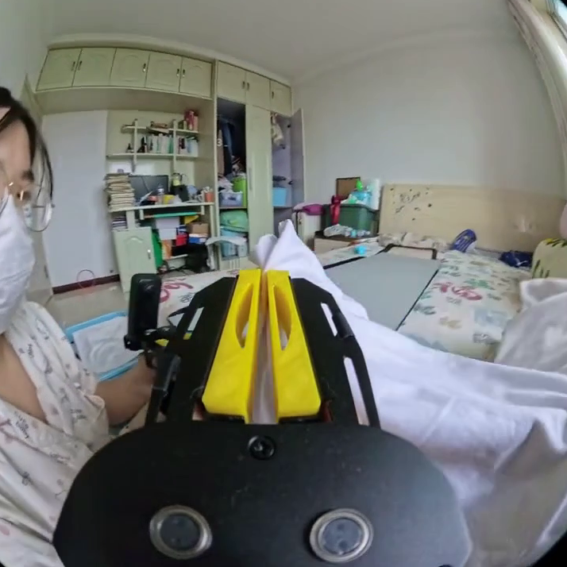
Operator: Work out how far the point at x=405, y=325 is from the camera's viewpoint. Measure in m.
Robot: 0.66 metres
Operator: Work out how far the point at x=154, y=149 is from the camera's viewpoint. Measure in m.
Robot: 2.79 metres
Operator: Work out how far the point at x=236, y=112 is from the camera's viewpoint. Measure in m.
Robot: 3.06 metres
